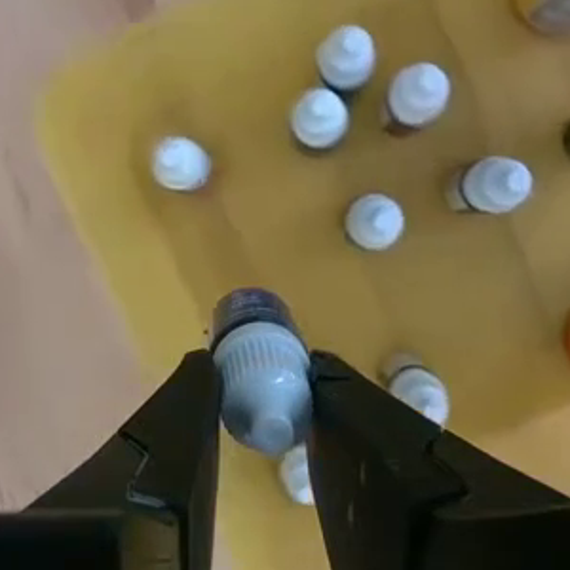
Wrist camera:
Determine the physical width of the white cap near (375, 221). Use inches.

0.7

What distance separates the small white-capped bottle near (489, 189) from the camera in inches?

7.5

